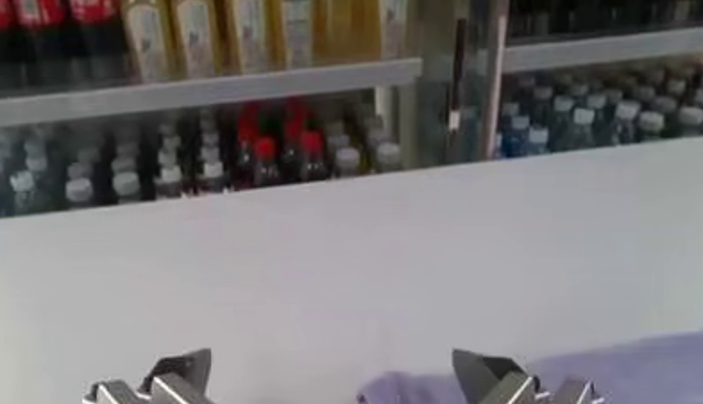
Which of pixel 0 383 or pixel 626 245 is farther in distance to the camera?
pixel 626 245

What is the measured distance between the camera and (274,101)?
106.6cm

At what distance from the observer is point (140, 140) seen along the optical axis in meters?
1.06

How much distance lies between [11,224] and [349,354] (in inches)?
9.45

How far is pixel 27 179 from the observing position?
2.858 feet

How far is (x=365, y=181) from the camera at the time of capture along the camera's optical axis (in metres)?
0.40

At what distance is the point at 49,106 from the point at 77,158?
0.637 feet

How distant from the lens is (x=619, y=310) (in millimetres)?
286

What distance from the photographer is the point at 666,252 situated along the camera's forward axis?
0.33 meters

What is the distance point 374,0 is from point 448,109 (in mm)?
196

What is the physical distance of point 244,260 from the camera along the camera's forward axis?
0.32m

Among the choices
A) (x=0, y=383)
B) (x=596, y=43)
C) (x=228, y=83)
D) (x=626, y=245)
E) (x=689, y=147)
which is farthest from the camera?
(x=596, y=43)

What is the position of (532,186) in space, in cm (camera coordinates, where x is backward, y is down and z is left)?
(-39.3, -1.0, -11.6)

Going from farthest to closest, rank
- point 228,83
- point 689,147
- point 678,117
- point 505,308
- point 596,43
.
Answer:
point 678,117 → point 596,43 → point 228,83 → point 689,147 → point 505,308

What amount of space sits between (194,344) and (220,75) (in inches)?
26.40

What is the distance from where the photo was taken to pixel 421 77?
36.92 inches

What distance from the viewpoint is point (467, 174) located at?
16.10 inches

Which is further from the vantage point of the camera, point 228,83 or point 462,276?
point 228,83

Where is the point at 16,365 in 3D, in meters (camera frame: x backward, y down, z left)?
(-0.248, 0.073, 0.150)

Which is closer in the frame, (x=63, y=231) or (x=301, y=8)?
(x=63, y=231)

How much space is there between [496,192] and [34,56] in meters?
0.72

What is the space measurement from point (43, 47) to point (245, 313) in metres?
0.70

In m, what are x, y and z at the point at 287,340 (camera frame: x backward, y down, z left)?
(-0.265, 0.063, 0.030)
